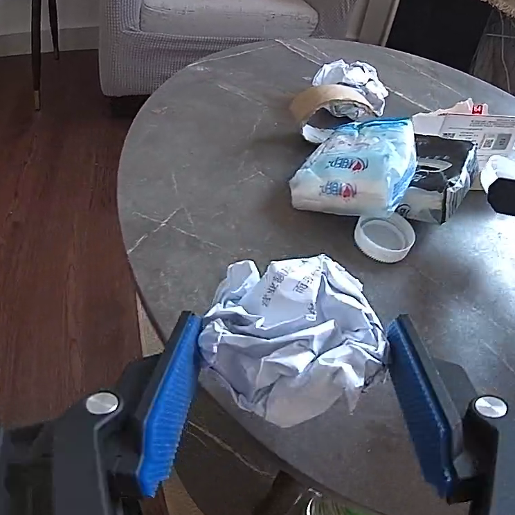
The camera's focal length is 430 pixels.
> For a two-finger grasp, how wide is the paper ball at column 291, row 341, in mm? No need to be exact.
49 millimetres
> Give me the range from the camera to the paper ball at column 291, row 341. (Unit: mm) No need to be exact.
103 millimetres
